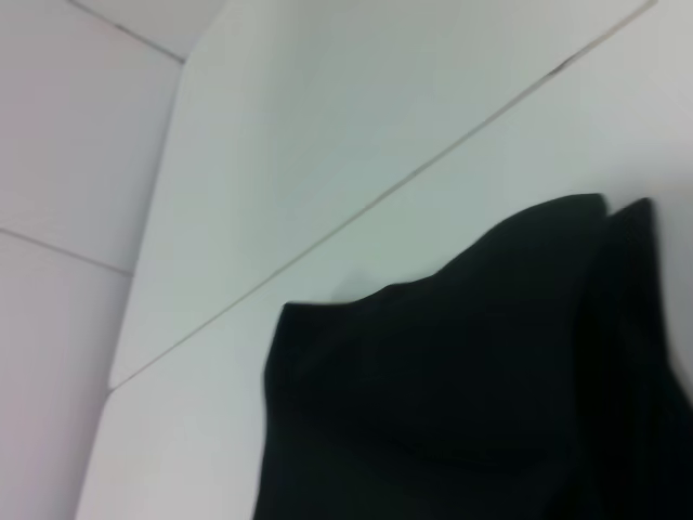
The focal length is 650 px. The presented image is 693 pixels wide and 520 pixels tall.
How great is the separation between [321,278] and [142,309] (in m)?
0.447

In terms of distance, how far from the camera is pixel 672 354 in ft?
0.798

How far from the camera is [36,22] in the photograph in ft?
3.300

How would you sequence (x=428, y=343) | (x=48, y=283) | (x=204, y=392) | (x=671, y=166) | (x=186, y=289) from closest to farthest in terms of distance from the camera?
(x=671, y=166), (x=428, y=343), (x=204, y=392), (x=186, y=289), (x=48, y=283)

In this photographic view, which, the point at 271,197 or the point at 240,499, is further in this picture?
the point at 271,197

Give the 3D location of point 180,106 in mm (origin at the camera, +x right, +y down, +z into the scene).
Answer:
(-282, -253, 1077)

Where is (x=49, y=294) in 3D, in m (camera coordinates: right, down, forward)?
(-0.413, 0.044, 0.899)

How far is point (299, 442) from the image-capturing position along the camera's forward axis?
41.4 cm

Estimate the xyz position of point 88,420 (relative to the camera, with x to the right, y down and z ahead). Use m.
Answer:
(-0.352, 0.212, 0.878)

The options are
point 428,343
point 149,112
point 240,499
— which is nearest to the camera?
point 428,343

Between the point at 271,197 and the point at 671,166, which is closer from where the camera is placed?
the point at 671,166

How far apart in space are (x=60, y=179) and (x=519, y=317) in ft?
2.748

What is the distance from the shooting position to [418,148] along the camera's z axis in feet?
1.444

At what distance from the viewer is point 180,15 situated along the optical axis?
41.76 inches

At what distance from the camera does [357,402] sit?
0.378 m

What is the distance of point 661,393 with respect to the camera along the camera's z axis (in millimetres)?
240

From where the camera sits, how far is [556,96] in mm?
345

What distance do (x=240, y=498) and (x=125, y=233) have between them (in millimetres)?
616

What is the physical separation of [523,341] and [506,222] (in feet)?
0.226

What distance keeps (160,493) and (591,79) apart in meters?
0.503

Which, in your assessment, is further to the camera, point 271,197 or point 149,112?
point 149,112

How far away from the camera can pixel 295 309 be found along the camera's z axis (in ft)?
1.545

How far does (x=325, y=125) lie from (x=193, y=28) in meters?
0.613
